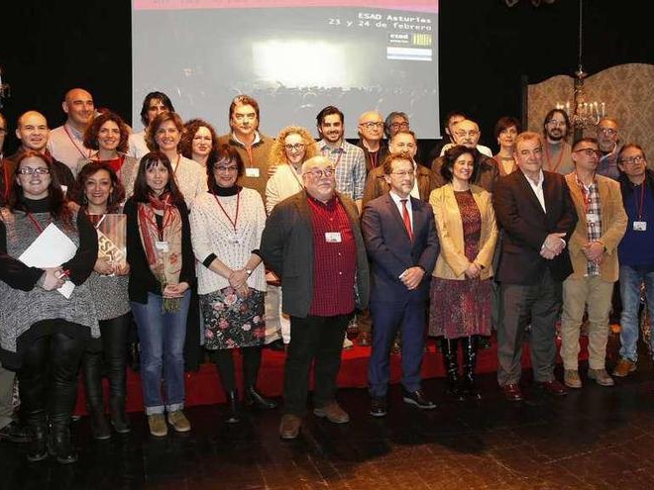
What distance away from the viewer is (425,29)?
308 inches

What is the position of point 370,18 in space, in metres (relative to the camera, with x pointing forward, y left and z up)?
(7.59, -0.44, 2.31)

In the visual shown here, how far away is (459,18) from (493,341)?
440 centimetres

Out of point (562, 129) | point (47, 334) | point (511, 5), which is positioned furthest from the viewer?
point (511, 5)

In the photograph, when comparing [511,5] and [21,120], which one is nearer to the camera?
[21,120]

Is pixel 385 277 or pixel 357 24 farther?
pixel 357 24

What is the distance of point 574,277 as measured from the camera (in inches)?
190

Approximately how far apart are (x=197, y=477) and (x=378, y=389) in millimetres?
1319

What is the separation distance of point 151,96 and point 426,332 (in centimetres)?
257

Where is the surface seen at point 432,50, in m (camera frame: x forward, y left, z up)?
(7.86, -1.12, 2.06)

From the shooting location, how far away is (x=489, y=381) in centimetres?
511

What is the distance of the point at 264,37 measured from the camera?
734cm

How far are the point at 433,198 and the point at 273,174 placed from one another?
1.08 m

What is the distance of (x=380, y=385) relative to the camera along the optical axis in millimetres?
4489

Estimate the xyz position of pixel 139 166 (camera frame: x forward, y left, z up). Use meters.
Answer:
(4.01, 1.00, 0.42)

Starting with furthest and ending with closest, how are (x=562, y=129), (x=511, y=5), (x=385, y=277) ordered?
(x=511, y=5)
(x=562, y=129)
(x=385, y=277)

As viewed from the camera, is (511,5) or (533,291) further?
(511,5)

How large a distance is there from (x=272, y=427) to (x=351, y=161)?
2012mm

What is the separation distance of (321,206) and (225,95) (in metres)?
3.52

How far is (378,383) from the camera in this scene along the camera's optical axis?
4489 mm

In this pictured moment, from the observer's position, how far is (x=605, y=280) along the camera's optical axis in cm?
486

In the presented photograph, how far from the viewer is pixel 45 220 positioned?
3683 mm

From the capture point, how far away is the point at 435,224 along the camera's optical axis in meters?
4.51
